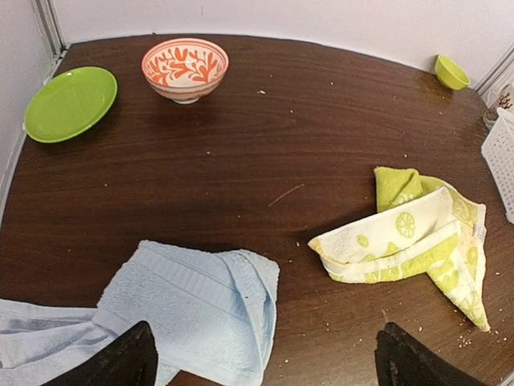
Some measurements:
The horizontal and vertical correction to target the green plate near <79, 96> is 0.28 m left and 0.10 m up.
To reach the pale blue towel near <206, 303>, the hand has to go left.
From the fingertips, the distance to the orange-patterned bowl near <182, 68> comes to 0.38 m.
Along the camera's viewing axis, the green plate near <79, 96> is 0.32 m out.
The fingertips would draw even with the pale blue towel near <206, 303> after a forward move of 0.09 m.
